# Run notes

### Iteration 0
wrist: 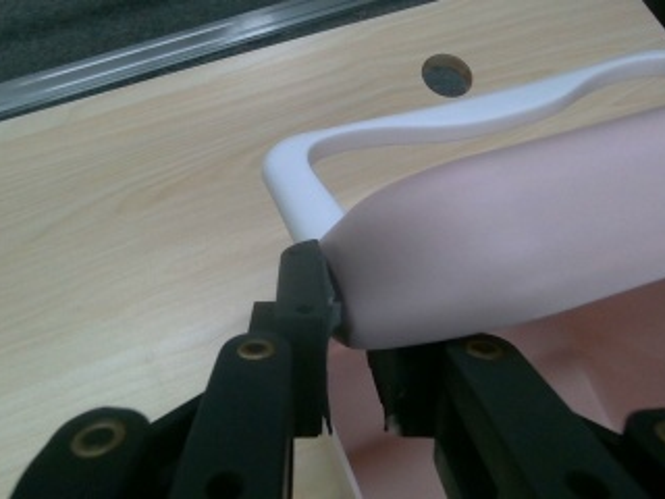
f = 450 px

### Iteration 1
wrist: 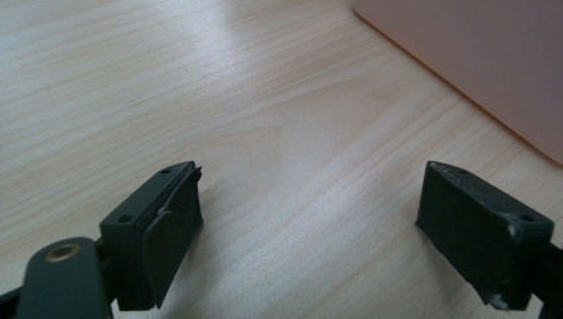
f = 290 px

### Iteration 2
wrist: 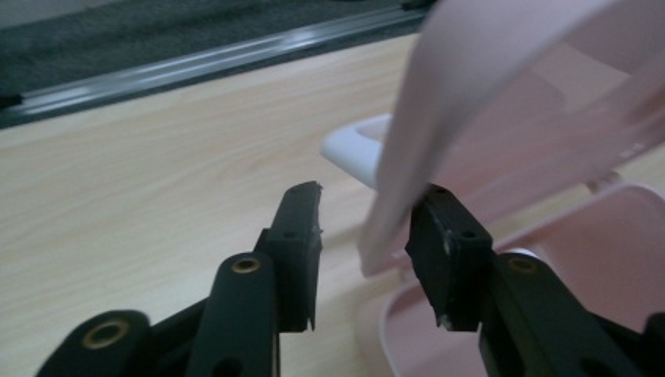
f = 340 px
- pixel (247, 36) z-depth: 123 cm
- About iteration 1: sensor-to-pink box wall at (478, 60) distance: 12 cm
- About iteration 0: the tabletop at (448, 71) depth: 45 cm
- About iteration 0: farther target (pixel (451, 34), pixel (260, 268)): pixel (451, 34)
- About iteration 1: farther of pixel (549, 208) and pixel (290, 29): pixel (290, 29)
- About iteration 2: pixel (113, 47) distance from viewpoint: 115 cm
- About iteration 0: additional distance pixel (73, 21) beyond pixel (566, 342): 81 cm
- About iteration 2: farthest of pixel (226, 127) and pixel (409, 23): pixel (409, 23)
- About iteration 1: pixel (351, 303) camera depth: 9 cm
